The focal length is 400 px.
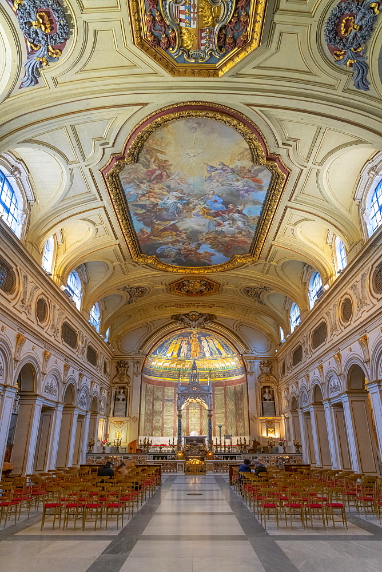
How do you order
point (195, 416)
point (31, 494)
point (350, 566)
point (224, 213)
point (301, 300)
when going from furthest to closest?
point (195, 416) > point (301, 300) > point (224, 213) > point (31, 494) > point (350, 566)

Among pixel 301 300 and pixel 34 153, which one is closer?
pixel 34 153

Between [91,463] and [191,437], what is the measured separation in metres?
9.16

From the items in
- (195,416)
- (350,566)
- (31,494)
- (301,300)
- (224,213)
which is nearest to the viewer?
(350,566)

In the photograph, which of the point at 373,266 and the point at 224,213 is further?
the point at 224,213

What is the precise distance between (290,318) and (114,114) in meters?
19.8

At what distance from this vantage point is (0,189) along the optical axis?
44.3ft

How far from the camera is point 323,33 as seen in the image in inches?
380

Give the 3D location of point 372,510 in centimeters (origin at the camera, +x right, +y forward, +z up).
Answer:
(469, 1022, -580)

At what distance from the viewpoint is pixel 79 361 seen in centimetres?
2225

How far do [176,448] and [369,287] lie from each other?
22.0 meters

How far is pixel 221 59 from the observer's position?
10484 mm

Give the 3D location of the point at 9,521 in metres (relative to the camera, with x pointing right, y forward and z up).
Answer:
(-4.24, 9.23, -5.49)

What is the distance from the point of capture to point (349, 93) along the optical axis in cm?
1084

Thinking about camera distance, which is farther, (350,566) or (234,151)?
(234,151)

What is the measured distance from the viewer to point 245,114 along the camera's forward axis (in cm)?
1241

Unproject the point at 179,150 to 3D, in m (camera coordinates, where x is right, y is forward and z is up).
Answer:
(-0.42, 14.09, 4.84)

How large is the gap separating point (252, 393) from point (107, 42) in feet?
89.3

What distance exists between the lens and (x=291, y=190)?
615 inches

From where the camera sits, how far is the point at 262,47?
1005 cm

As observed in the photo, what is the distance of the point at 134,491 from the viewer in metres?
11.5

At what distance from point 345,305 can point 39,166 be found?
43.8 feet

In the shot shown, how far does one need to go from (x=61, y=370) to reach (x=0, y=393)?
635 cm
